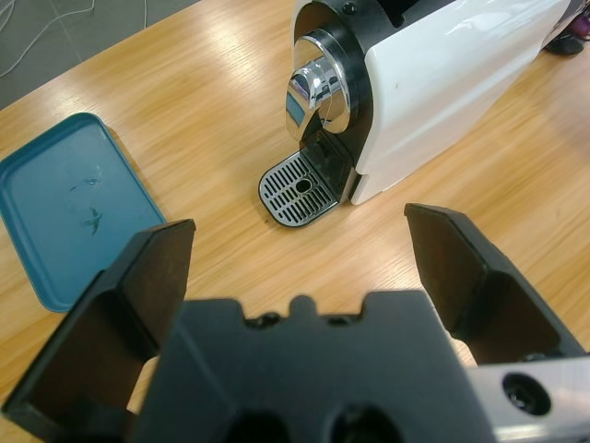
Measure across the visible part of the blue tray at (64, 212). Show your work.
Actual span: about 17.0 cm
Opposite edges: (14, 248), (133, 171)
Span in the image = sqrt((133 - 14)^2 + (248 - 171)^2) = 142 px
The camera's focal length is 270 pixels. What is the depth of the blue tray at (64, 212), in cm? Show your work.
Depth = focal length * actual span / span in the image = 270 * 17.0 / 142 = 32.3 cm
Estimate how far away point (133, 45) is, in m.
0.409
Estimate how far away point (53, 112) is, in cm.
38.3
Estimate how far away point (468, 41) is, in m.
0.168
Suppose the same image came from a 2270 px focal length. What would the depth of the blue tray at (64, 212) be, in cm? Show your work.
Depth = focal length * actual span / span in the image = 2270 * 17.0 / 142 = 271.8 cm
